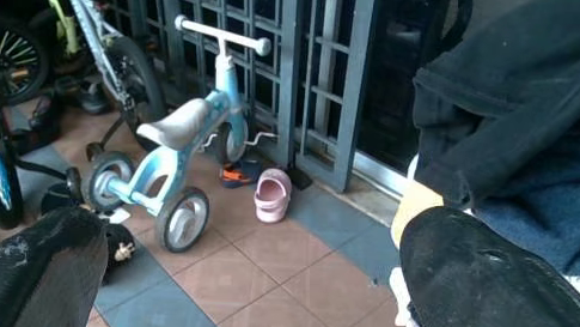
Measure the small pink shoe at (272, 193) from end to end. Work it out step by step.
Actual size ≈ 16.1 cm
Edge pixels: (265, 223), (279, 169)
Apparent size = √((279 - 265)² + (223 - 169)²) = 56 px
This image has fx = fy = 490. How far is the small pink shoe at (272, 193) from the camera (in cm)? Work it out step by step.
Depth = focal length · actual size / apparent size = 490 · 16.1 / 56 = 140.9 cm
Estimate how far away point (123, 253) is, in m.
1.213
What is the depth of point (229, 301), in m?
1.154
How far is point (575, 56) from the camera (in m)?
0.256
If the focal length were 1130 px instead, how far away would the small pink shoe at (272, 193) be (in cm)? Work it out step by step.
Depth = focal length · actual size / apparent size = 1130 · 16.1 / 56 = 324.9 cm
